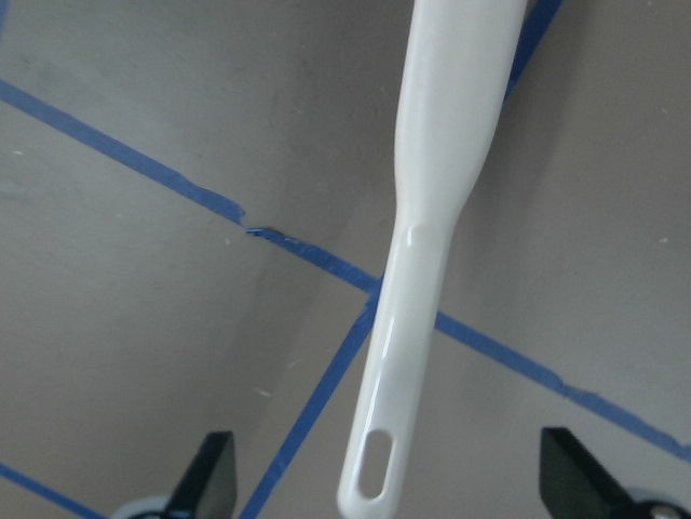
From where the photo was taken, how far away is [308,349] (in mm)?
281

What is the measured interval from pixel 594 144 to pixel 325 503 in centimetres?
25.5

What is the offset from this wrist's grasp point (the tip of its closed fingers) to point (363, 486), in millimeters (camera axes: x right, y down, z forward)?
(-6, 34, 44)

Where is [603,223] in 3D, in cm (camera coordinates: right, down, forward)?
(12.1, -1.6, 24.1)

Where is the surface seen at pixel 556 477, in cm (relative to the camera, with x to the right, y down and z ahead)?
(5.5, 6.0, 13.5)

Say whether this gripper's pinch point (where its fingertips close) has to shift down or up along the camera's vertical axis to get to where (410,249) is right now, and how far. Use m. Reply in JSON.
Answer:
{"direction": "up", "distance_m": 0.063}

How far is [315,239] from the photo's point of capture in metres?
0.262

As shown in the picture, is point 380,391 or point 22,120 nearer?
point 380,391

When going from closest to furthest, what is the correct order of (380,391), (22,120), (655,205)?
(380,391)
(655,205)
(22,120)

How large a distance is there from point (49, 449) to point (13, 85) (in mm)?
227

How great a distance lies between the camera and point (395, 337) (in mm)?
197

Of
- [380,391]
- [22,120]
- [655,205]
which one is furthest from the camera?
[22,120]

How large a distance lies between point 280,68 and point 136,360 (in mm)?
188

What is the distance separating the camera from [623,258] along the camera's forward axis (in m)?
0.245

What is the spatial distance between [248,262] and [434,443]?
0.149 metres

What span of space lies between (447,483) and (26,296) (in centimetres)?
27.3

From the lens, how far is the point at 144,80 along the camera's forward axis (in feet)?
0.816

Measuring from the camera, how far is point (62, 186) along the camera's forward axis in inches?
10.66

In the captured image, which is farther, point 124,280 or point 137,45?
point 124,280

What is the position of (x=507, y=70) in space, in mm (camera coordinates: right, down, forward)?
(57, -67, 181)

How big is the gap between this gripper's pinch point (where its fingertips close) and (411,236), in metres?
0.078

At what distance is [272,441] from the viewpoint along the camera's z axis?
302 millimetres

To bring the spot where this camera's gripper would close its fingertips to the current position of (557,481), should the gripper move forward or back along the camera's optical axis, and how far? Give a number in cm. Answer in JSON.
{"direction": "back", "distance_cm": 2.6}

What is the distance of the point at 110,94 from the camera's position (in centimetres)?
25.3

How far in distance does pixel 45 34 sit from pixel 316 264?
7.01 inches

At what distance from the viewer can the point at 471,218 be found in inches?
9.76
